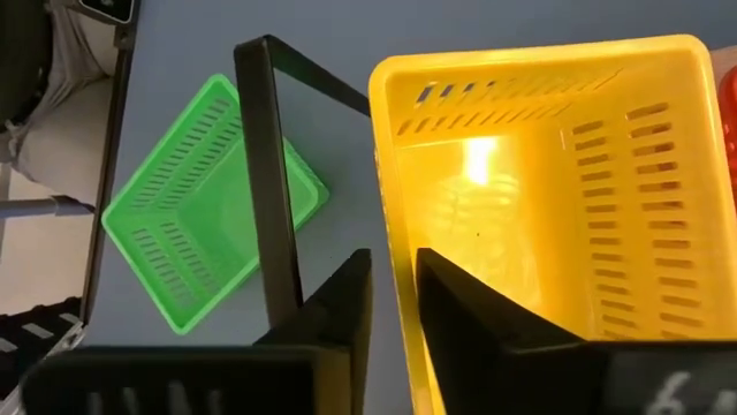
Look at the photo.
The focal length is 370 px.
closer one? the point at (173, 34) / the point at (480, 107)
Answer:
the point at (480, 107)
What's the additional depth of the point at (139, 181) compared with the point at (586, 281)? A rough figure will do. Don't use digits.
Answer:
eleven centimetres
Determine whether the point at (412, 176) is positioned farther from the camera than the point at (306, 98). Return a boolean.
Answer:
false
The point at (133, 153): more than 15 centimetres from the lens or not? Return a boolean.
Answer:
true
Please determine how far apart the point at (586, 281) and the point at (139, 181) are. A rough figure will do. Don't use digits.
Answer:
twenty-nine centimetres
